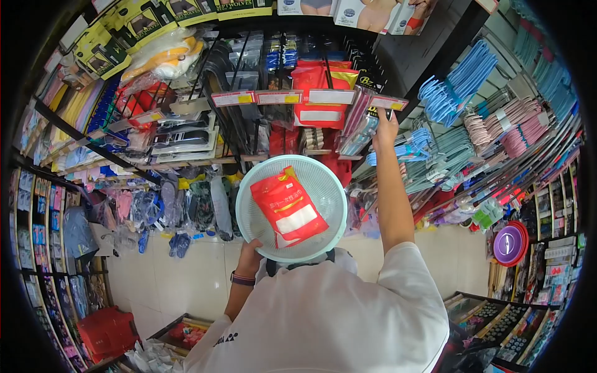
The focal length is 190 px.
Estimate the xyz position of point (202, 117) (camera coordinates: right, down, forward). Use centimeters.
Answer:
(-35.9, -26.5, 61.0)

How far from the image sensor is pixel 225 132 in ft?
2.445

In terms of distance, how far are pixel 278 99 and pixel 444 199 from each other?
1328 mm

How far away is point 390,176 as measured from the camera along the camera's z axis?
421 millimetres

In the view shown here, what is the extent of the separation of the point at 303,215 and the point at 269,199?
0.118 meters

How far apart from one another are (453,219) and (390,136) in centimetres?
116.6

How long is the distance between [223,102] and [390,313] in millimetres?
491

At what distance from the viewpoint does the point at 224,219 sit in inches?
42.91

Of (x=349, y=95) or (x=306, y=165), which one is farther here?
(x=306, y=165)

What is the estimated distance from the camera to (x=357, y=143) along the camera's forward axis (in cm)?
55.4

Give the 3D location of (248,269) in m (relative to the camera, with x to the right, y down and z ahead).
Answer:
(-0.136, 0.216, 0.466)

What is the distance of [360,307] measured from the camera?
8.68 inches

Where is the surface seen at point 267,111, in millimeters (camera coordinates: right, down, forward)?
(-108, -263, 603)

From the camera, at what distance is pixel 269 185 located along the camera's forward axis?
621mm

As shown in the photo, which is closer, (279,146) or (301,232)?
(301,232)

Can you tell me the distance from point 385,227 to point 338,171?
0.411m

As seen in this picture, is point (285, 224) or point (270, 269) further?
point (285, 224)

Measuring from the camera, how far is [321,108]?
1.776ft

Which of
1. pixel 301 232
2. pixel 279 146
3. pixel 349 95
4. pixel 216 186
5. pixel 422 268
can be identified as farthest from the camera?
pixel 216 186

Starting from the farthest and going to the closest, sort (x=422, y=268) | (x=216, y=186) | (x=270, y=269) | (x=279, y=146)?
(x=216, y=186) → (x=279, y=146) → (x=270, y=269) → (x=422, y=268)

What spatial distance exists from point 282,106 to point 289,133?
20.3 centimetres

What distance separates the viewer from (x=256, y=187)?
0.623 metres

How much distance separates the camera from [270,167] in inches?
23.66
